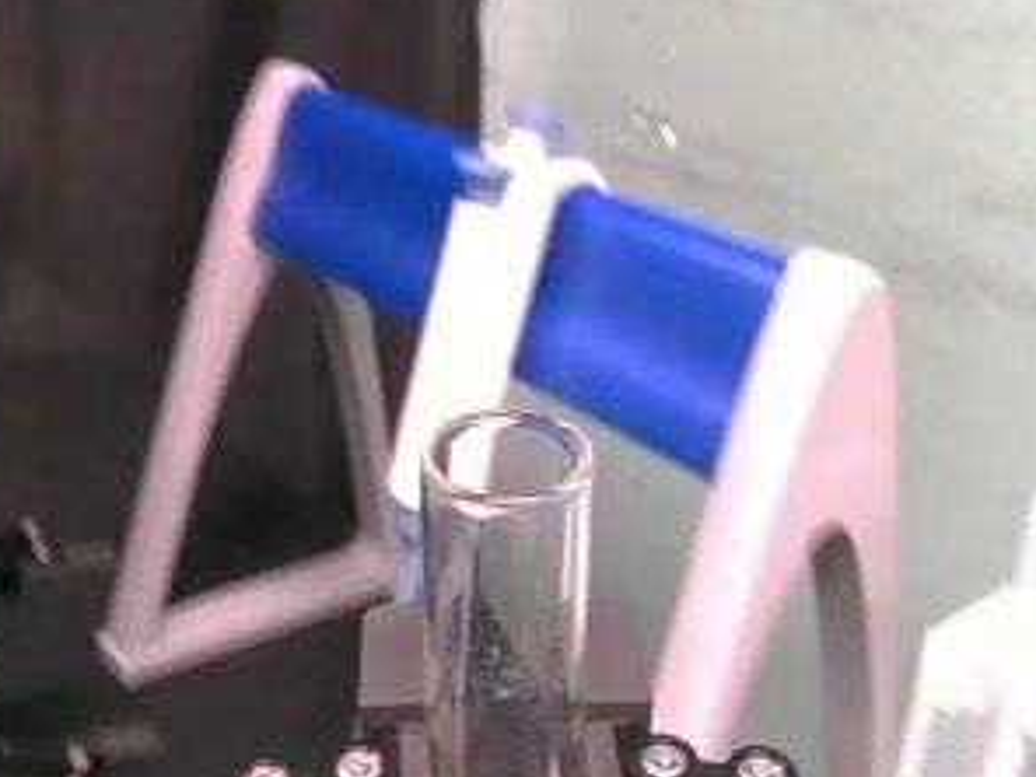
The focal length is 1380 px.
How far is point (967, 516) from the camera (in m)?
0.79
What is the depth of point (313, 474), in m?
1.03
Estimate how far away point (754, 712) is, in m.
0.94
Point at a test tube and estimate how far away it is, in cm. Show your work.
Position in the image: (502, 544)
Endpoints: (428, 668), (579, 668)
Size in the image = 579 - 428 = 151 px
True size ≈ 1.5 cm
Distance from the camera = focal length * true size / size in the image = 1380 * 1.5 / 151 = 13.7 cm
